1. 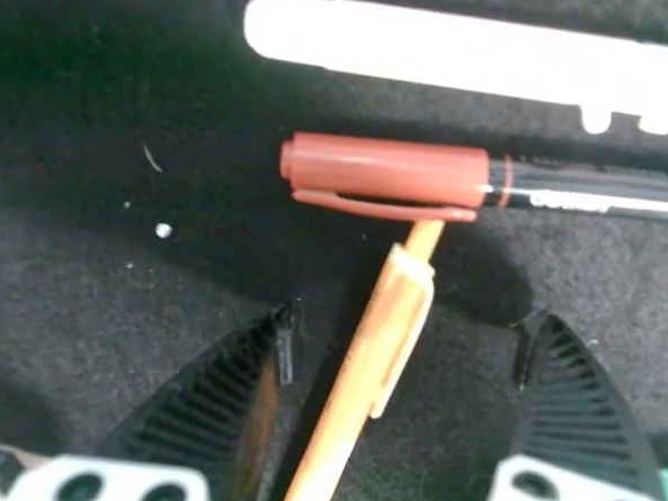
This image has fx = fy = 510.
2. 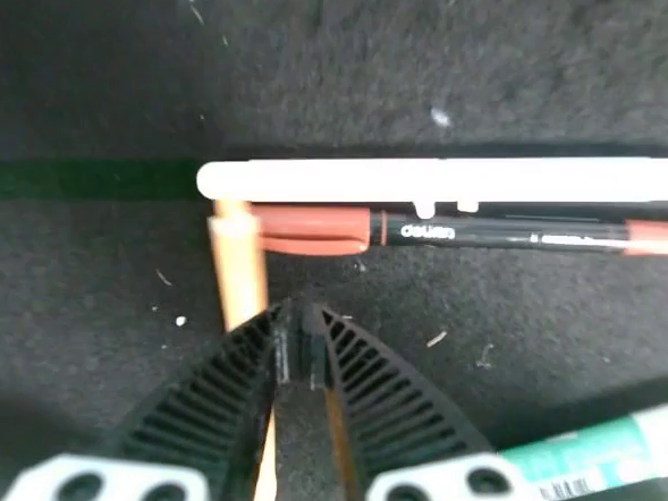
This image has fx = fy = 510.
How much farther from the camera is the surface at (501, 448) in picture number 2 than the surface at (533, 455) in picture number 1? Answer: 11.5 cm
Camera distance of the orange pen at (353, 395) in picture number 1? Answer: approx. 12.8 cm
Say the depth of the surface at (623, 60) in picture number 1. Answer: approx. 9.6 cm
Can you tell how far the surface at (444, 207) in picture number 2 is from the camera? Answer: approx. 16.1 cm
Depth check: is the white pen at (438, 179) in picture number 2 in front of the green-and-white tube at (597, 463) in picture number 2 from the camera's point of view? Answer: yep
